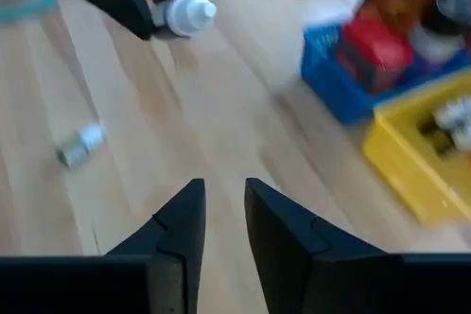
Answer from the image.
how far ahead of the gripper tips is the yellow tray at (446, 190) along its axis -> roughly 11.5 cm
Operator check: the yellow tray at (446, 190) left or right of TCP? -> right
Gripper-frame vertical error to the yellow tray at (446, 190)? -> down: 6.4 cm
